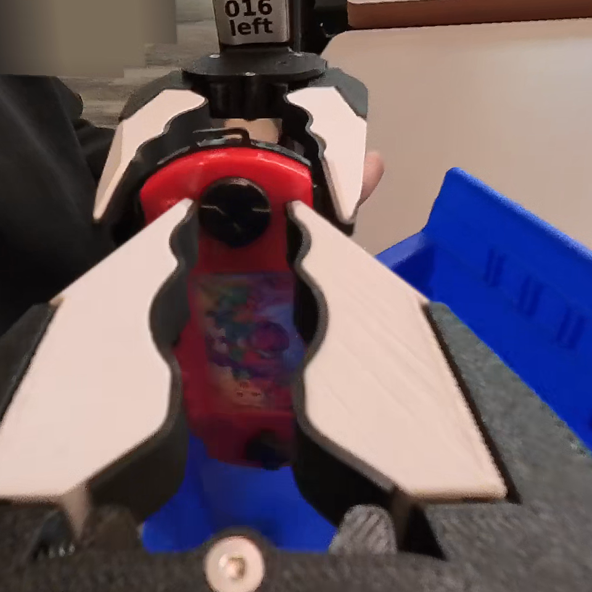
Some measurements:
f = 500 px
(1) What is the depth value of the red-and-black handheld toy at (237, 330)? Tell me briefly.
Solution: It's roughly 170 mm from the lens.
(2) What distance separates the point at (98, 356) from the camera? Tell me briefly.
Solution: Looks like 82 mm.
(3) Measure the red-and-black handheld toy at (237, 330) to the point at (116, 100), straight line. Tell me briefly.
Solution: Roughly 2379 mm.
